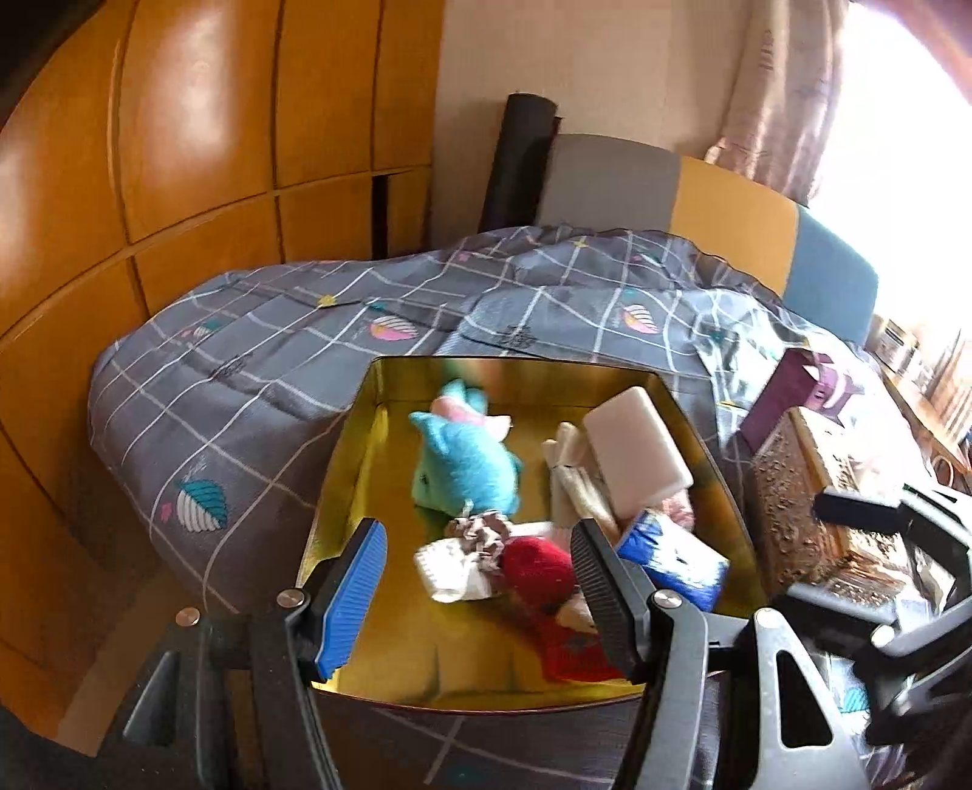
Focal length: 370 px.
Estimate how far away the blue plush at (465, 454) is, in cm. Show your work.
Actual span ≈ 5.7 cm
Endpoints: (465, 422), (467, 512)
Apparent span = sqrt((467 - 465)^2 + (512 - 422)^2) = 90 px
Depth = focal length * actual span / apparent span = 370 * 5.7 / 90 = 23.4 cm
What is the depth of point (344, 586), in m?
0.082
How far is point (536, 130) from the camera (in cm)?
88.9
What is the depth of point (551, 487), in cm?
27.8
